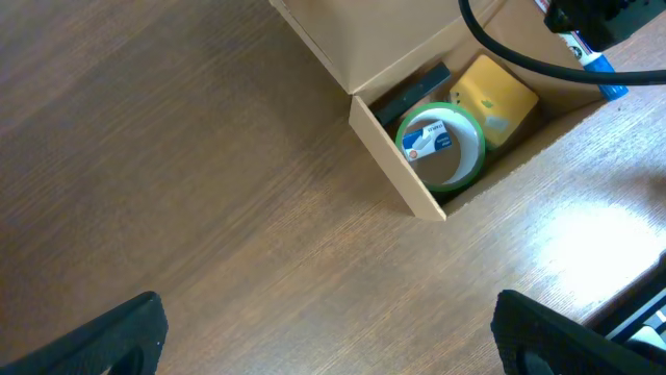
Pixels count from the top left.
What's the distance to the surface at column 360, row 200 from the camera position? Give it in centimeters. 38.5 centimeters.
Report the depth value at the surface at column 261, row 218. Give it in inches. 15.2 inches.
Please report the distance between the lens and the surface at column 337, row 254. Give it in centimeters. 38.3 centimeters.
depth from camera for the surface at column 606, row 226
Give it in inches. 15.0 inches.
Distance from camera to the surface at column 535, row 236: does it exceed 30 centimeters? Yes.
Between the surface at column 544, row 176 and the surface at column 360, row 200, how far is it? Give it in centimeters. 21.3 centimeters.
